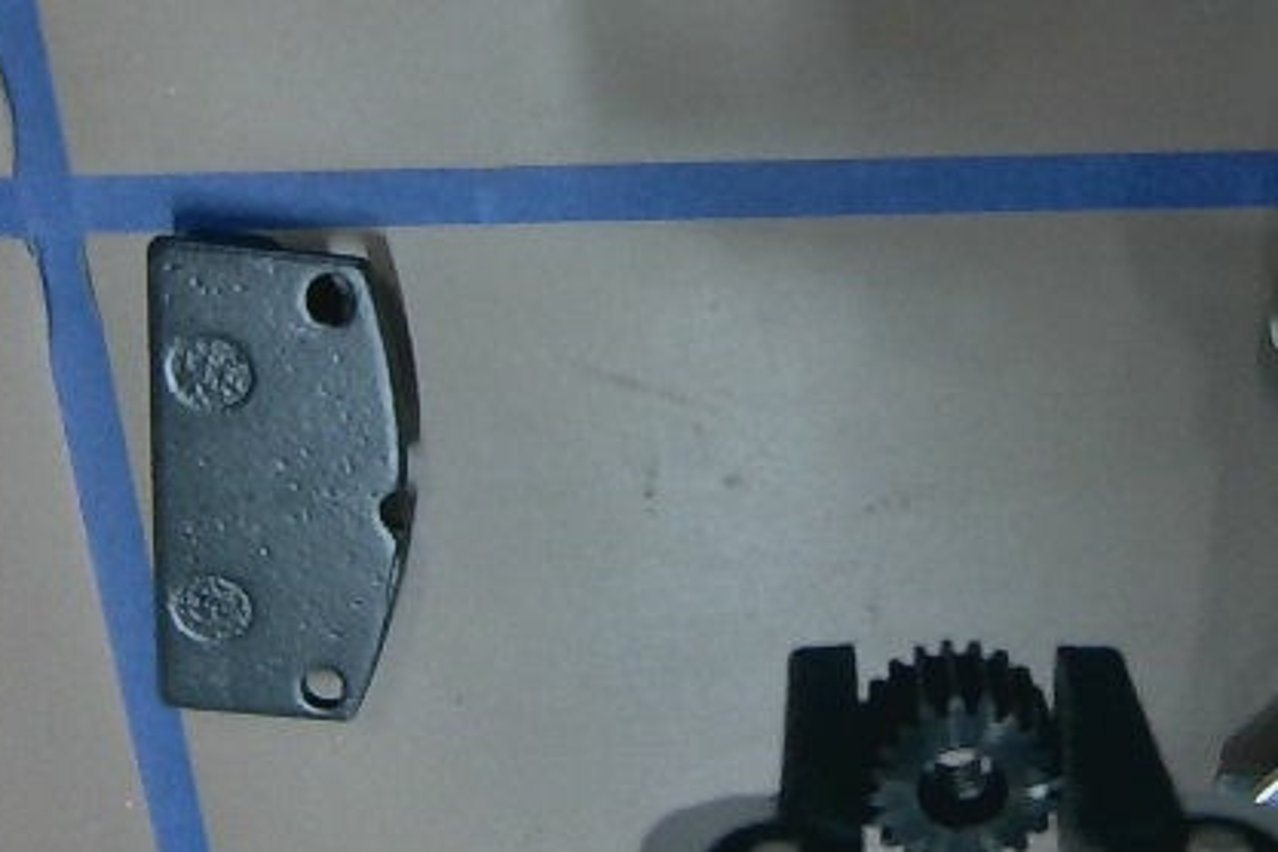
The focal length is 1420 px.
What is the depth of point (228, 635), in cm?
25.0
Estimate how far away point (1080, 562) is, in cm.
25.9
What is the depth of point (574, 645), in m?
0.264
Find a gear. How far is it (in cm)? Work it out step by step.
Pixel: (969, 770)
Edges: (879, 758), (1057, 752)
Size in pixels = sqrt((1057 - 879)**2 + (758 - 752)**2) = 178 px
Actual size ~ 1.7 cm
Depth = focal length * actual size / size in pixels = 1420 * 1.7 / 178 = 13.6 cm
